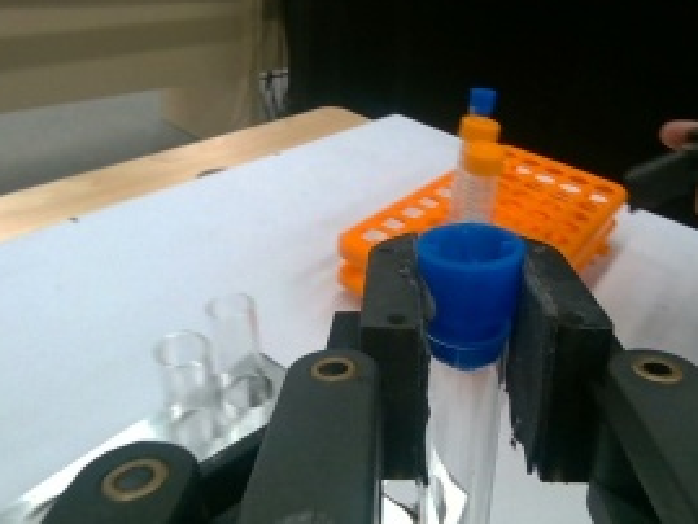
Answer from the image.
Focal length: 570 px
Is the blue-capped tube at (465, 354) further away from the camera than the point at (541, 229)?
nope

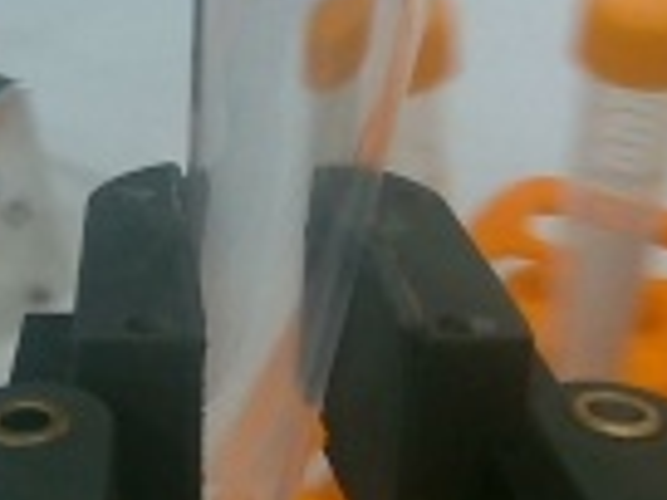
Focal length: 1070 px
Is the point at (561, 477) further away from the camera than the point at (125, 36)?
nope

